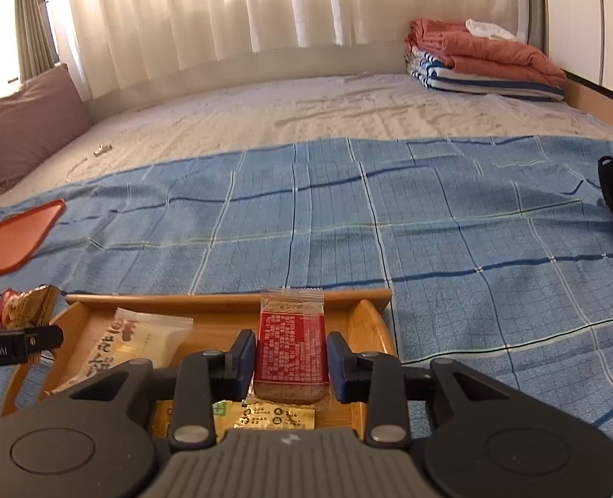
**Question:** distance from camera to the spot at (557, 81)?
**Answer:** About 83.6 cm.

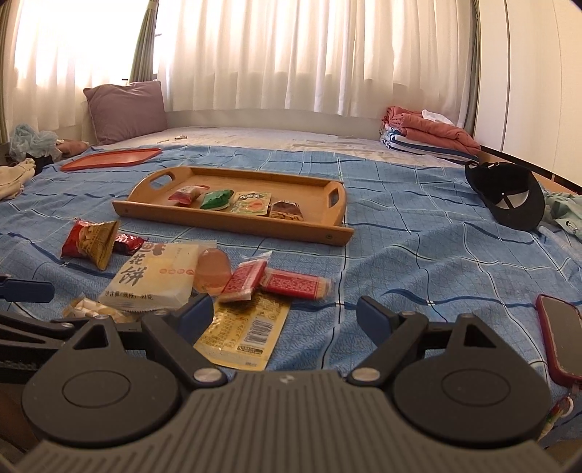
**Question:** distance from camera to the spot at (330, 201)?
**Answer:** About 47.1 cm.

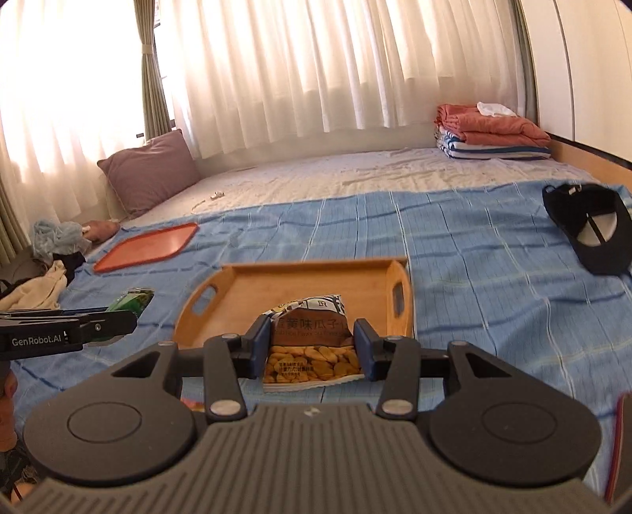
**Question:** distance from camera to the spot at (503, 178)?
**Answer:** About 88.8 cm.

